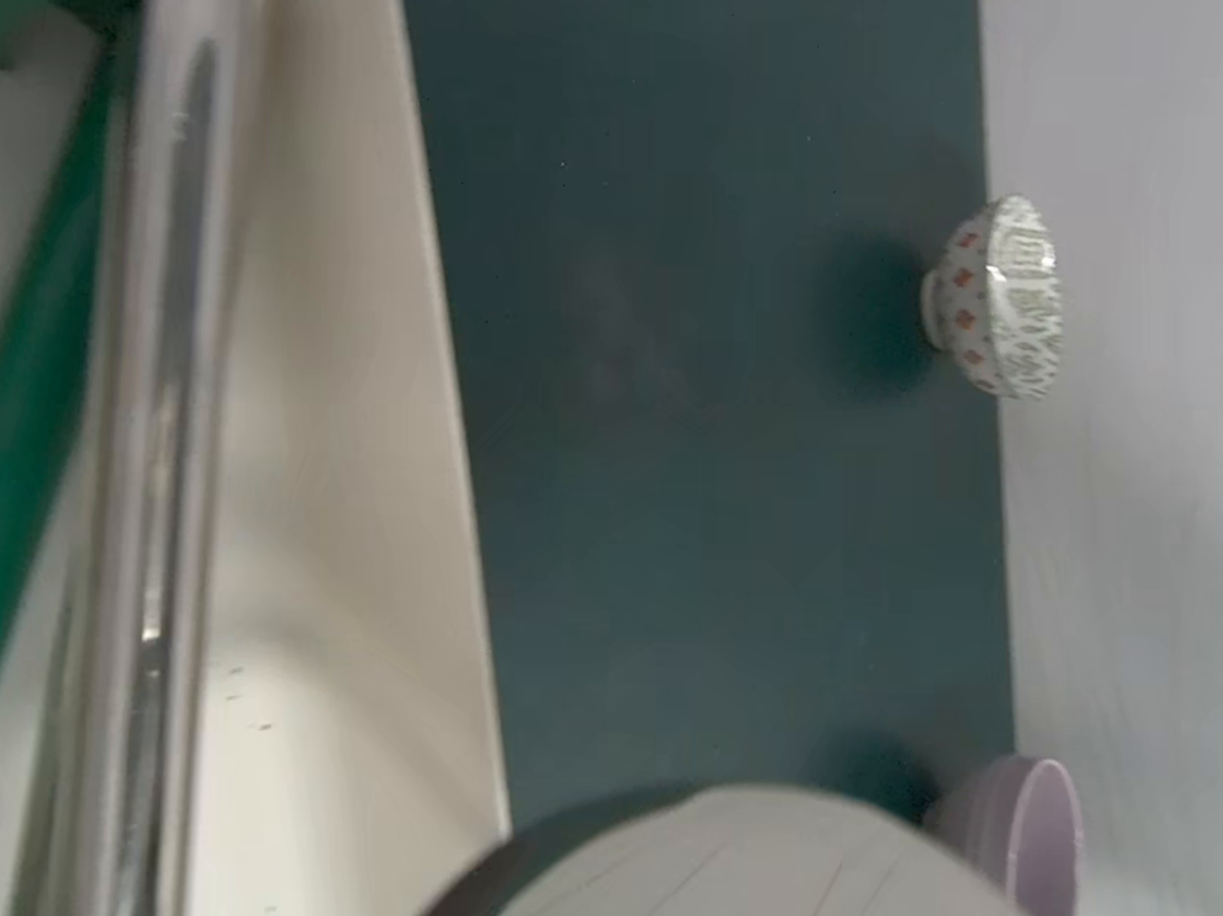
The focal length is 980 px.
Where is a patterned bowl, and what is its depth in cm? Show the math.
Pixel: (988, 302)
Edges: (990, 203), (990, 394)
Size in the image = 394 - 203 = 191 px
Actual size ≈ 10.1 cm
Distance = focal length · actual size / size in the image = 980 · 10.1 / 191 = 51.8 cm
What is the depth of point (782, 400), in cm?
47.4
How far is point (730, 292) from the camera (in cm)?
44.4
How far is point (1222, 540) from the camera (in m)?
0.648
